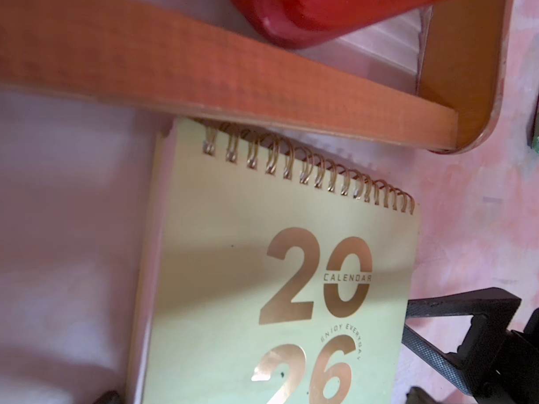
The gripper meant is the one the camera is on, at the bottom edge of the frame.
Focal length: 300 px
Determine the axial distance between the fingertips and the red can at (x=301, y=11).
a. 3.9 centimetres b. 1.9 centimetres
a
Tell me whether the red can at (x=301, y=11) is left or right of the end effector.
a. left b. right
b
up or down in the cam view to aim at the red can at (x=301, y=11)
a. up b. down
a
